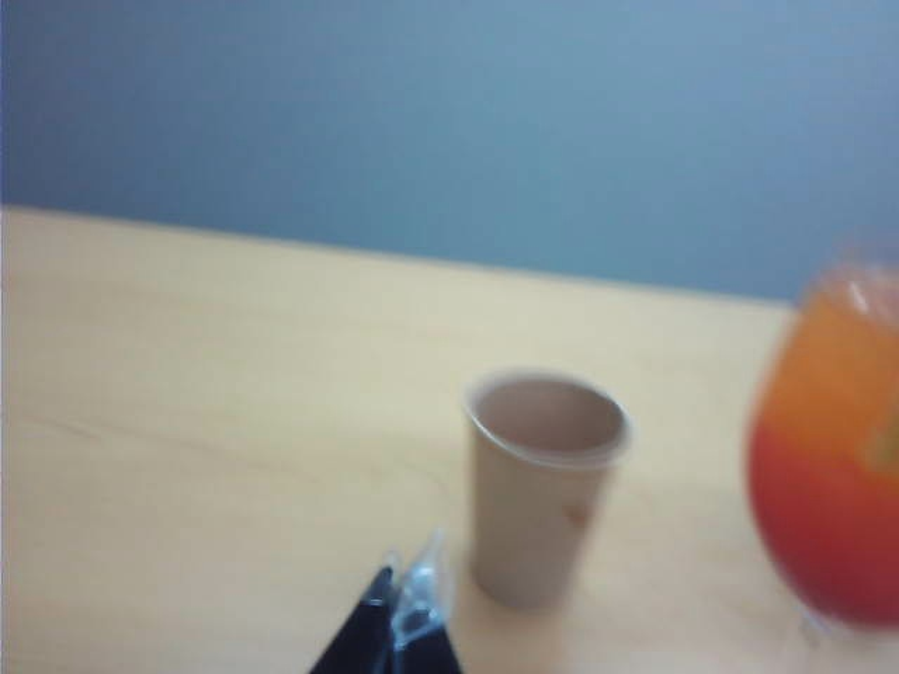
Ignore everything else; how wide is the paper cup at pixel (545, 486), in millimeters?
58 mm

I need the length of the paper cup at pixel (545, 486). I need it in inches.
4.3 in

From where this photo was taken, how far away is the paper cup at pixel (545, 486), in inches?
10.3 in

